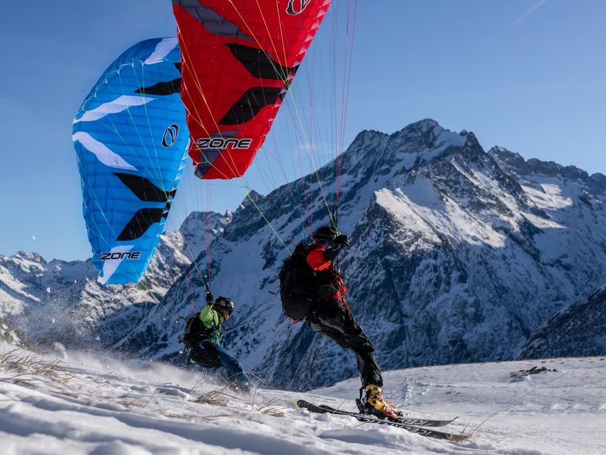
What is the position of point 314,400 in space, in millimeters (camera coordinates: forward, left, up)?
(9570, -218, -3194)

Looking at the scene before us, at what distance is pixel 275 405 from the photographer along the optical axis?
20.4 feet

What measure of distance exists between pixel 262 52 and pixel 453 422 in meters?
7.86

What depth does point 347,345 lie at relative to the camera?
691 cm

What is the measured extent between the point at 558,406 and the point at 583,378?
2676 mm

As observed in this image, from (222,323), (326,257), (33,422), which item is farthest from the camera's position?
(222,323)

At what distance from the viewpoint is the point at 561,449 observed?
5.02m

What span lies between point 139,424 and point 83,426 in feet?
1.13

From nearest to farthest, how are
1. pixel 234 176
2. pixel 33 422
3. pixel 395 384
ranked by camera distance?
1. pixel 33 422
2. pixel 234 176
3. pixel 395 384

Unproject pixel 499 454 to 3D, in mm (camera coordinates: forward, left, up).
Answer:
(3492, -1315, -1512)

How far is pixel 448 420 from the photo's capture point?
6.58 m

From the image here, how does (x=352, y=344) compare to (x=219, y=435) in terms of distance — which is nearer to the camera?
(x=219, y=435)

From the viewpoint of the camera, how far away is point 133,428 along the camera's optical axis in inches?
103

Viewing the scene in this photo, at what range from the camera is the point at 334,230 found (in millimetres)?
6683

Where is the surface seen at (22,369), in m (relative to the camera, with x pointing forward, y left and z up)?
(4.04, 2.22, -1.12)

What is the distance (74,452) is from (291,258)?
4922mm

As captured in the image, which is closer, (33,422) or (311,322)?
(33,422)

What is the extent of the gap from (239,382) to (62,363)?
101 inches

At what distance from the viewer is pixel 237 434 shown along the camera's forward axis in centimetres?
272

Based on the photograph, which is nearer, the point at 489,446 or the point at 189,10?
the point at 489,446

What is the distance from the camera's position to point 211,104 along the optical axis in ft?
35.7

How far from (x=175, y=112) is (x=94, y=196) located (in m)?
3.62

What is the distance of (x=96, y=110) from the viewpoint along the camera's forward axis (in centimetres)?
1534
